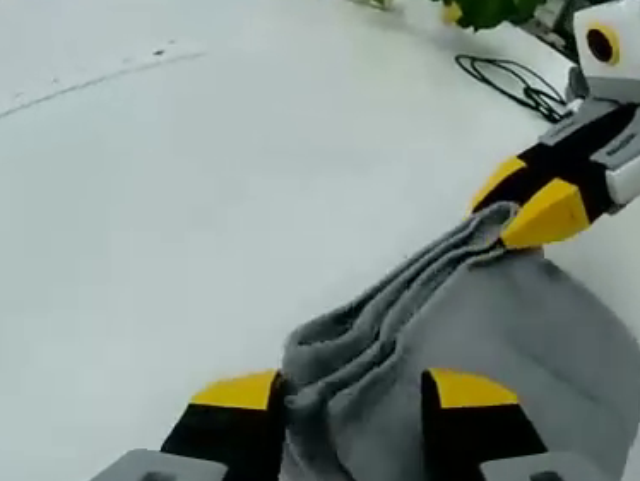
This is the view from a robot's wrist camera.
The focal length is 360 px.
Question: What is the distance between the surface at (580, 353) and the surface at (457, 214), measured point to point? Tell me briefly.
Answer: It comes to 14.9 cm.

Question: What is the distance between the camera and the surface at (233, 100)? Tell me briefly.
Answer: I'd estimate 29.3 cm.

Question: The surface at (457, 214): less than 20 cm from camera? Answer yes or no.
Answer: no

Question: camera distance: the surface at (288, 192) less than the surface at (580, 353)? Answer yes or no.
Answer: no

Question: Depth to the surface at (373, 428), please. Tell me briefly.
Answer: Roughly 12.1 cm from the viewpoint.

